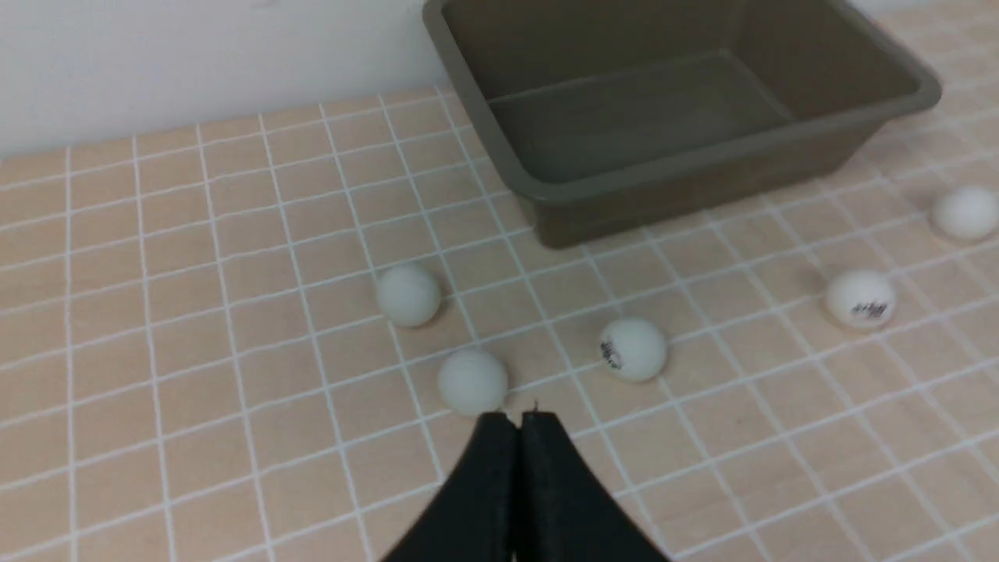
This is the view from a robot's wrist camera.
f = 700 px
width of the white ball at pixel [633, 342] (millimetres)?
38
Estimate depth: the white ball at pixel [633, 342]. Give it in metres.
0.398
